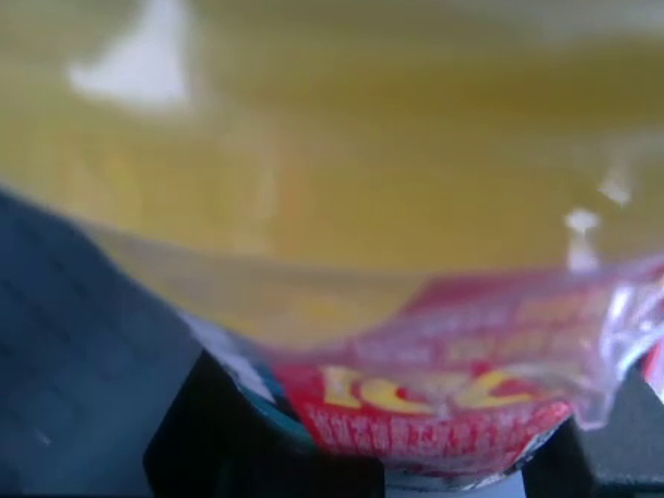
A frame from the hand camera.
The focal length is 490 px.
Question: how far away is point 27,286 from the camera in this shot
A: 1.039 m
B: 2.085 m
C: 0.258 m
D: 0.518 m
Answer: C

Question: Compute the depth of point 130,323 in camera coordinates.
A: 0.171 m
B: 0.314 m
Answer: B

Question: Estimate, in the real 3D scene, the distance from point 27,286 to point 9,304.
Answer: 0.012 m

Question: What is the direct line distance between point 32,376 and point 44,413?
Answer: 0.028 m

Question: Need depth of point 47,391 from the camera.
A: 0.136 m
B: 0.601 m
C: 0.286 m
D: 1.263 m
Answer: C

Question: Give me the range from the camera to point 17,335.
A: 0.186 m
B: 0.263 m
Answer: B

